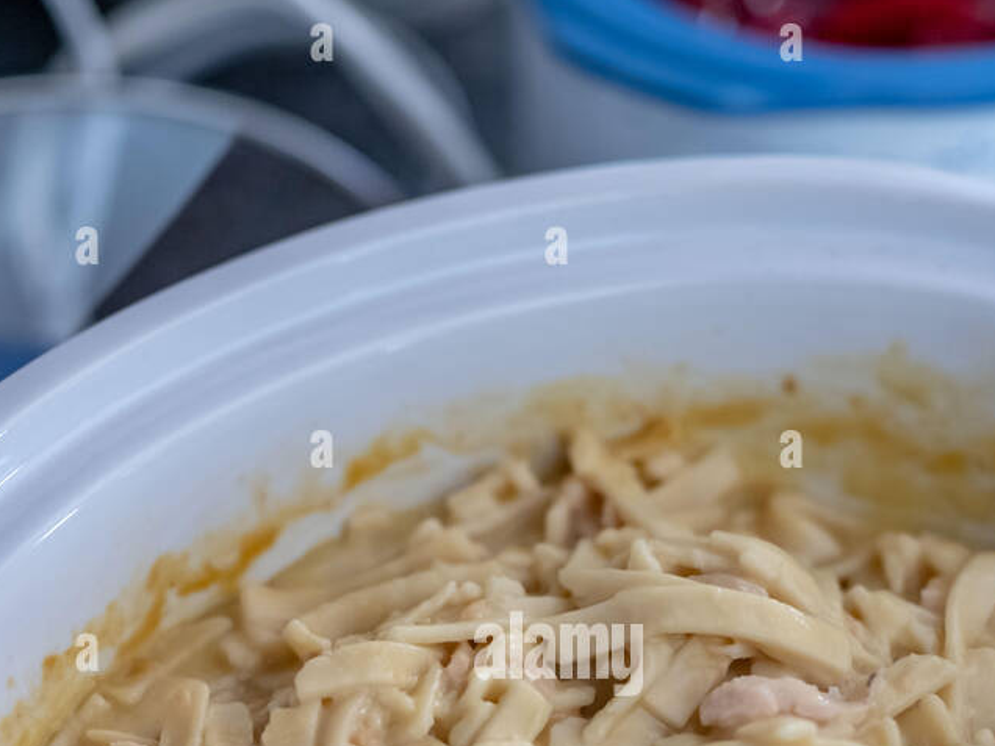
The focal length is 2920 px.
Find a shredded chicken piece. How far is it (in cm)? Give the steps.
Location: (767, 701)
Edge pixels: (700, 704), (837, 701)
Size in the image = √((837 − 700)² + (704 − 701)²) = 137 px
Real size ≈ 2.6 cm
Distance from the camera = focal length × real size / size in the image = 2920 × 2.6 / 137 = 55.4 cm
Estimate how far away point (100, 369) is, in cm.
56.2
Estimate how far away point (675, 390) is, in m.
0.612
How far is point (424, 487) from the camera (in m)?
0.614
